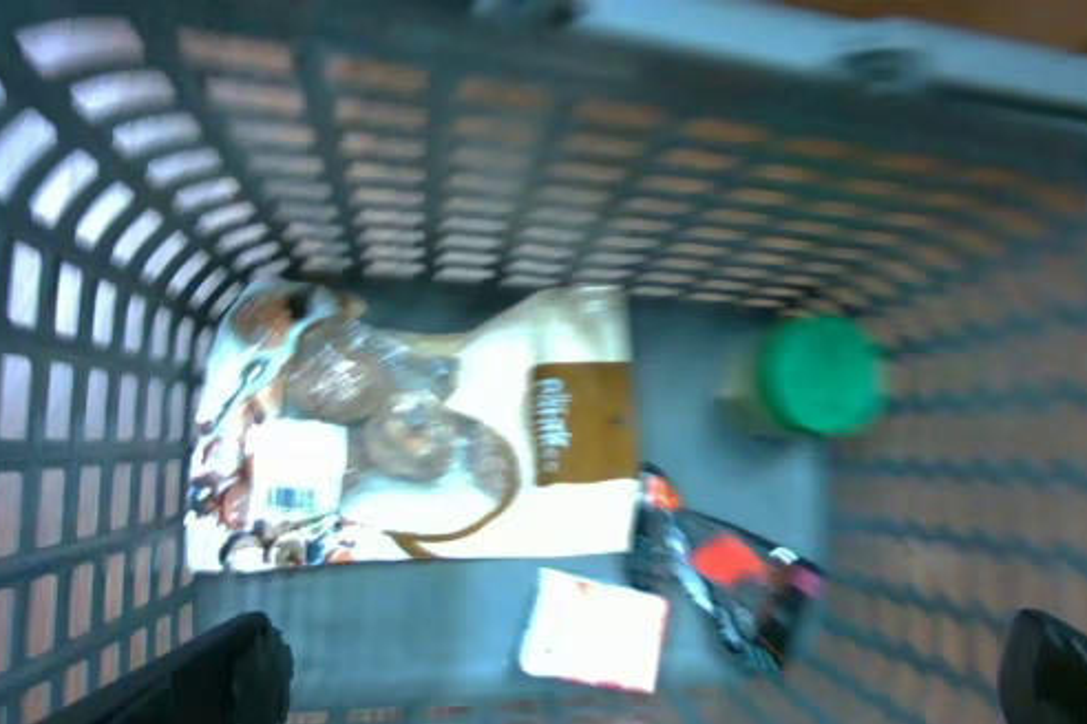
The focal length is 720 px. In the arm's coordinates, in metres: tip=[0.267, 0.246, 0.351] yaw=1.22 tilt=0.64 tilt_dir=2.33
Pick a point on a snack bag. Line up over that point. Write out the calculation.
Snack bag: pixel (425, 431)
Spot straight below the gripper: (460, 518)
Offset right in the picture ≈ -0.021 m
Offset up in the picture ≈ 0.047 m
Picture right, in the arm's axes = (cos(yaw), sin(yaw)) = (cos(1.22), sin(1.22)) = (0.344, 0.939)
Picture up, in the arm's axes = (-sin(yaw), cos(yaw)) = (-0.939, 0.344)
Move = offset right · picture right + offset up · picture up = -0.021 · (0.344, 0.939) + 0.047 · (-0.939, 0.344) = (-0.051, -0.004) m
Target = tip + move = (0.267, 0.246) + (-0.051, -0.004) = (0.216, 0.242) m
Length of the move = √((-0.051)² + (-0.004)²) = 0.051 m
Lined up before moving (within 0.02 m)? 0.051 ≥ 0.02, so no
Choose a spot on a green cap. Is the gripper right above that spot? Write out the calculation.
Green cap: pixel (820, 376)
Spot straight below the gripper: (460, 518)
Offset right in the picture ≈ 0.176 m
Offset up in the picture ≈ 0.076 m
Picture right, in the arm's axes = (cos(yaw), sin(yaw)) = (cos(1.22), sin(1.22)) = (0.344, 0.939)
Picture up, in the arm's axes = (-sin(yaw), cos(yaw)) = (-0.939, 0.344)
Move = offset right · picture right + offset up · picture up = 0.176 · (0.344, 0.939) + 0.076 · (-0.939, 0.344) = (-0.011, 0.191) m
Target = tip + move = (0.267, 0.246) + (-0.011, 0.191) = (0.256, 0.437) m
Length of the move = √((-0.011)² + 0.191²) = 0.191 m
Lined up (within 0.02 m)? 0.191 ≥ 0.02, so no
